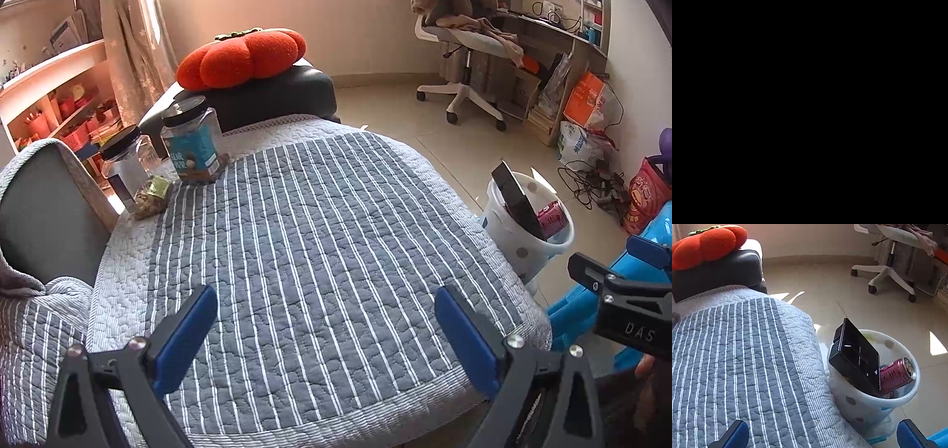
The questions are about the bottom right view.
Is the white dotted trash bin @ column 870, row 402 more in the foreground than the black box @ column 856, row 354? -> yes
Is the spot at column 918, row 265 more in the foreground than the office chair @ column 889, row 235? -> no
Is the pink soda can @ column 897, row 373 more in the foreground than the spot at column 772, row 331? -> yes
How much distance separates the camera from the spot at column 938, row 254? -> Its depth is about 1.297 m.
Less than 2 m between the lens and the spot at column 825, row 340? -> yes
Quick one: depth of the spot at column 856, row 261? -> About 1.732 m.
